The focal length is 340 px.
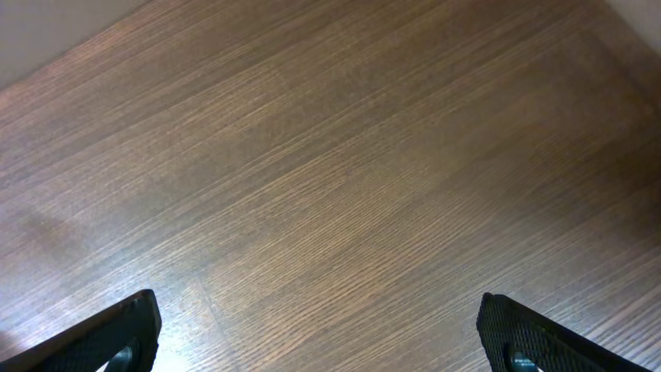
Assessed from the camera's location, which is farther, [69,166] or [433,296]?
[69,166]

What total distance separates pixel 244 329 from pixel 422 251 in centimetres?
17.4

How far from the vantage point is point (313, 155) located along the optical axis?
32.1cm

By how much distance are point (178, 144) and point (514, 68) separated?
0.34m

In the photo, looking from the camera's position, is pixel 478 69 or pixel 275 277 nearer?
pixel 275 277

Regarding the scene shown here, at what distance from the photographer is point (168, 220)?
31.8cm

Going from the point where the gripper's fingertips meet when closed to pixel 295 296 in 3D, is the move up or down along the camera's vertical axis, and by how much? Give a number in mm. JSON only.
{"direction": "down", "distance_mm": 65}

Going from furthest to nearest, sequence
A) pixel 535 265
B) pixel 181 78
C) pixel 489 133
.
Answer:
pixel 181 78 > pixel 489 133 > pixel 535 265

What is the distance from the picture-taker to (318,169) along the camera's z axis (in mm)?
318

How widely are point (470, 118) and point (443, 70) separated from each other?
55mm

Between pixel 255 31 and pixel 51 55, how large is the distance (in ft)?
0.73

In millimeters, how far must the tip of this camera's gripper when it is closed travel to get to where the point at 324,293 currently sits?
213

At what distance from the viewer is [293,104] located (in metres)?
0.33

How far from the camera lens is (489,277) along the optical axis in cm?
29.3

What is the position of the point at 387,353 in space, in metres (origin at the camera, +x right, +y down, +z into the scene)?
(0.052, 0.145, 0.287)

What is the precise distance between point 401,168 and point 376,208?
1.73 inches

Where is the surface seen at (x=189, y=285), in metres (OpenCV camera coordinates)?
(-0.127, 0.093, 0.306)

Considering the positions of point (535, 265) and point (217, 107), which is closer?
point (535, 265)

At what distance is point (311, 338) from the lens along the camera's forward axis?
293mm

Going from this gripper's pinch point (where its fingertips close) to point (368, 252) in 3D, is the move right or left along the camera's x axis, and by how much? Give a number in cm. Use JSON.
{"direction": "right", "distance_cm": 3.7}

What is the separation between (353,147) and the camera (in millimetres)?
320

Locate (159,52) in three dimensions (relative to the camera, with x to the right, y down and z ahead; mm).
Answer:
(-177, -140, 351)

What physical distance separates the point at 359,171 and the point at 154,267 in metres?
0.21

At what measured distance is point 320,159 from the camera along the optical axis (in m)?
0.32

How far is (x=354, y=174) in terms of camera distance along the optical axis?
316 mm

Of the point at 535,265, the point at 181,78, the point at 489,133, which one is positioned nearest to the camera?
the point at 535,265

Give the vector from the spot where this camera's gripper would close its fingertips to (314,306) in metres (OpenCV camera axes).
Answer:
(-0.011, 0.073, 0.202)
